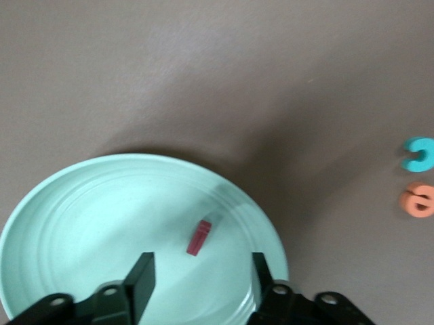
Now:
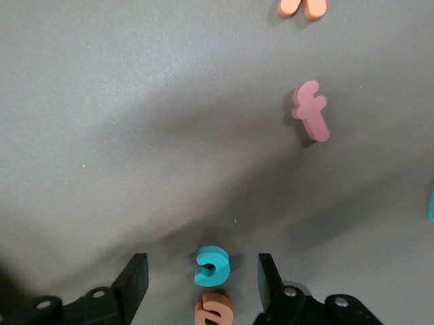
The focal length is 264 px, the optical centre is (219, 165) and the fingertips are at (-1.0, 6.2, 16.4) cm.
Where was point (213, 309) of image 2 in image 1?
[423, 193]
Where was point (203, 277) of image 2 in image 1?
[415, 163]
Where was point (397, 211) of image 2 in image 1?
out of view
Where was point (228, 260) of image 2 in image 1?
out of view
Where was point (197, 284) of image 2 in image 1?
[409, 170]
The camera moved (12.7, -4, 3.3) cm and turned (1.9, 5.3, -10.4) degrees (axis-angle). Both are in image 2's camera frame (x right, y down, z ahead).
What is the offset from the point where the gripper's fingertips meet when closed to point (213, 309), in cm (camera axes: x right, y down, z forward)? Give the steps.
Match in image 1: (423, 193)
Lens distortion: small
Without the rotation = (423, 193) rotated by (-1.9, -5.3, 10.4) degrees = (379, 232)
Parallax in x = 379 − 213 = 166 px
Pixels from centre = 379 − 219 = 160 px
Depth = (focal length × move right − pixels from centre × move ahead) ÷ parallax = (264 × 12.7 − 160 × 3.3) ÷ 166 = (3352.8 − 528) ÷ 166 = 2824.8 ÷ 166 = 17.0 cm
Right of the camera = (x − centre x) × depth ÷ focal length = (213 − 219) × 17.0 ÷ 264 = -0.4 cm
Down from the camera = (y − centre y) × depth ÷ focal length = (309 − 165) × 17.0 ÷ 264 = 9.3 cm
From the fingertips = (right, down, depth) − fingertips = (-0.4, 9.3, 17.0) − (-1.0, 6.2, 16.4) = (0.6, 3.1, 0.6) cm
Between the fingers? no
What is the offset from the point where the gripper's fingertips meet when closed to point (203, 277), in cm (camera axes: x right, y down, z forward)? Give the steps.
Match in image 1: (415, 163)
Lens distortion: small
Without the rotation = (415, 163) rotated by (-1.9, -5.3, 10.4) degrees = (377, 203)
Parallax in x = 377 − 203 = 174 px
Pixels from centre = 377 − 219 = 158 px
Depth = (focal length × move right − pixels from centre × move ahead) ÷ parallax = (264 × 12.7 − 158 × 3.3) ÷ 174 = (3352.8 − 521.4) ÷ 174 = 2831.4 ÷ 174 = 16.3 cm
Right of the camera = (x − centre x) × depth ÷ focal length = (203 − 219) × 16.3 ÷ 264 = -1.0 cm
Down from the camera = (y − centre y) × depth ÷ focal length = (277 − 165) × 16.3 ÷ 264 = 6.9 cm
From the fingertips = (right, down, depth) − fingertips = (-1.0, 6.9, 16.3) − (-1.0, 6.2, 16.4) = (0.0, 0.7, -0.1) cm
Between the fingers? yes
